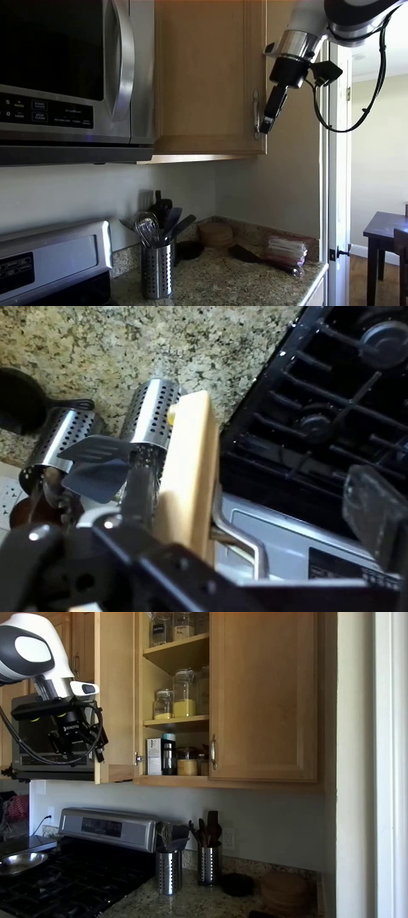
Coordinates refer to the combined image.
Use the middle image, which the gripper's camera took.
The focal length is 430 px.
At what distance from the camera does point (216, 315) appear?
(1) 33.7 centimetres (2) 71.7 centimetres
2

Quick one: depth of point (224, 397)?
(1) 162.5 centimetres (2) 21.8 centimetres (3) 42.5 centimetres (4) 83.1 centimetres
4

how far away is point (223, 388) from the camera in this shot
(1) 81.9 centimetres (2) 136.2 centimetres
1

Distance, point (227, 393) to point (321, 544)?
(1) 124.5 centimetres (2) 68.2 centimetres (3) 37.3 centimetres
3

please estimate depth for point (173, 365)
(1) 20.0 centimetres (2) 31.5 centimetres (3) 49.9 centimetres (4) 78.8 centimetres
4

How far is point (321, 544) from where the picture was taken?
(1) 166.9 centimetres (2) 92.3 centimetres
2

